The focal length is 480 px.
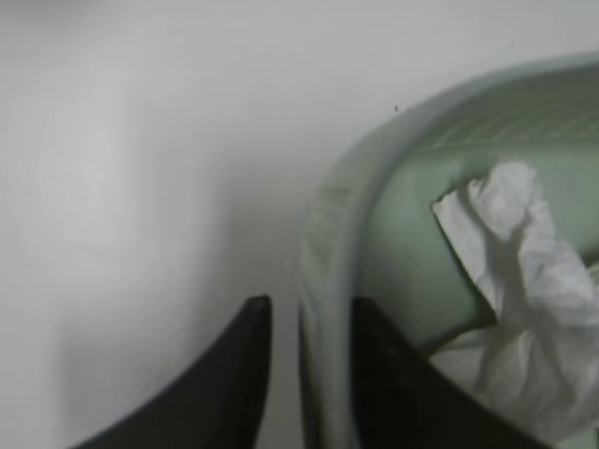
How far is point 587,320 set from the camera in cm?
14.1

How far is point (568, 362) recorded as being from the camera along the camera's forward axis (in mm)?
139

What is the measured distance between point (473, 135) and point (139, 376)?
130 mm

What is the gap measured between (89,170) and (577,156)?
0.502 ft

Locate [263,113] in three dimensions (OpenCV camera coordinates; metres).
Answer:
(-0.011, -0.035, 0.152)

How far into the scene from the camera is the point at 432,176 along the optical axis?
0.15 m

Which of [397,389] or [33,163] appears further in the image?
[33,163]

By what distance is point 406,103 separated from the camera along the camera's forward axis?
157 mm

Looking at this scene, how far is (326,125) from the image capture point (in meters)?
0.15

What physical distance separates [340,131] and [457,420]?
10.3cm

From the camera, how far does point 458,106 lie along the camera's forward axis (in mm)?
154

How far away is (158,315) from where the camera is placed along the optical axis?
15.4 centimetres

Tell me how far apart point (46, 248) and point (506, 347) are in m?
0.14

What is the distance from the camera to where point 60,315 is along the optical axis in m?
0.15

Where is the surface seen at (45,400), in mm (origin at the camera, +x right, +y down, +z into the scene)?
(-79, 54, 152)

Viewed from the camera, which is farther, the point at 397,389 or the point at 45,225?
the point at 45,225

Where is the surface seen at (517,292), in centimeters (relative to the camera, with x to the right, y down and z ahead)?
(6.7, 2.1, 14.8)

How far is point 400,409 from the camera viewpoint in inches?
2.92

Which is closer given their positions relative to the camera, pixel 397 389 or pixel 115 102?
pixel 397 389

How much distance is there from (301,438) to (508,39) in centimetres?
15.1

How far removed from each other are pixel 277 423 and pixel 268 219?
6.8cm
